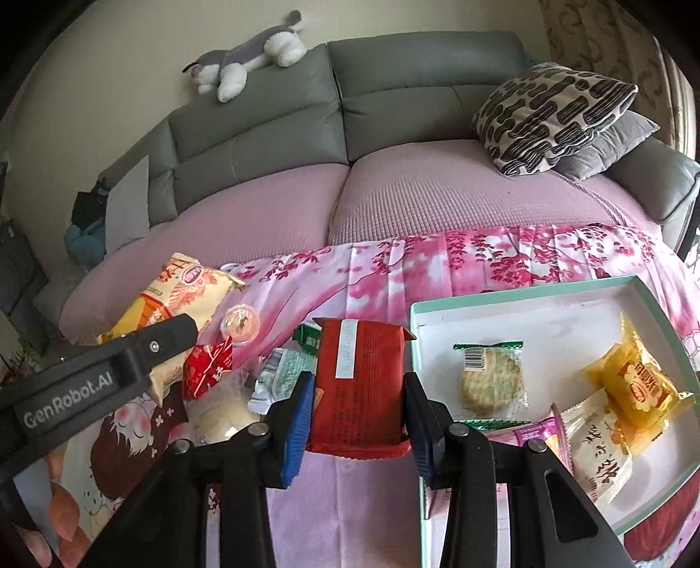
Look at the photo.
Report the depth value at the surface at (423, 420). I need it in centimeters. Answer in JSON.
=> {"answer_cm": 8}
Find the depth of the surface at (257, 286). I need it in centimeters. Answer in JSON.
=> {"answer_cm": 35}
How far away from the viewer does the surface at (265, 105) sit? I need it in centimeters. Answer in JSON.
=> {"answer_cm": 75}
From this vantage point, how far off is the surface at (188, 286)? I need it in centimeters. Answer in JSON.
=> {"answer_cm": 13}
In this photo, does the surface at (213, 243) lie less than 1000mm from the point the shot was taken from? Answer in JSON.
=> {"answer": true}
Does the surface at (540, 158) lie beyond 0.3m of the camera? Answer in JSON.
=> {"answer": true}
